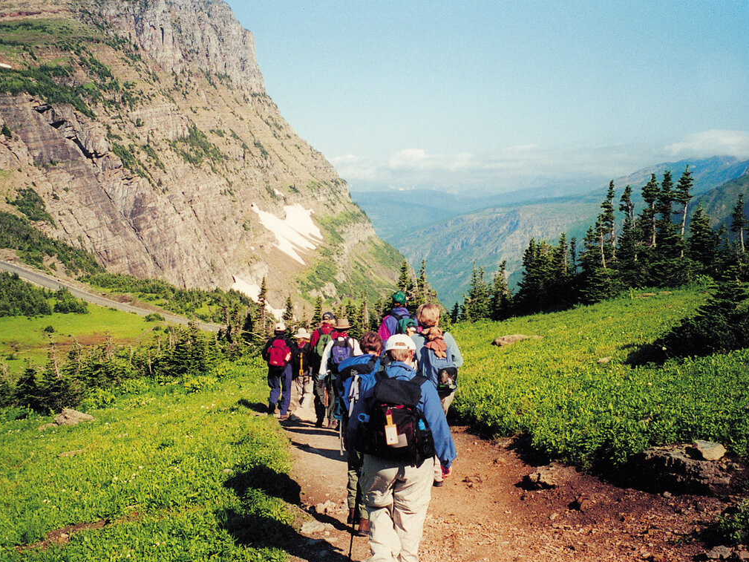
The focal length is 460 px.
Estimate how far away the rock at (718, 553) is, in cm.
609.0
